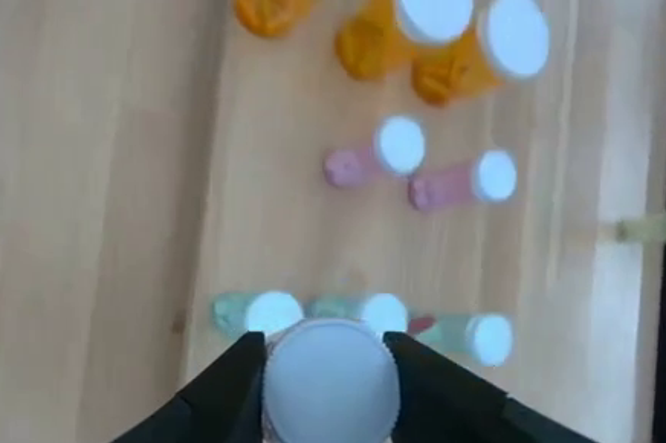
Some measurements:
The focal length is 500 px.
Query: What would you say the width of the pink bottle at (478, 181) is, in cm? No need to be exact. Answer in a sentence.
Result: The pink bottle at (478, 181) measures 2 cm across.
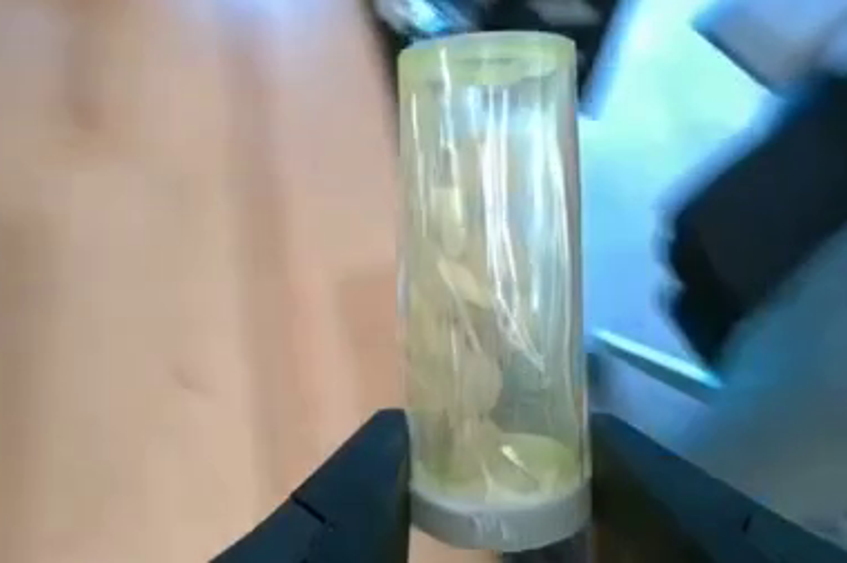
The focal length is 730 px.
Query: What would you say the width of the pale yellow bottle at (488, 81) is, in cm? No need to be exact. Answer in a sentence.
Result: The pale yellow bottle at (488, 81) measures 2 cm across.
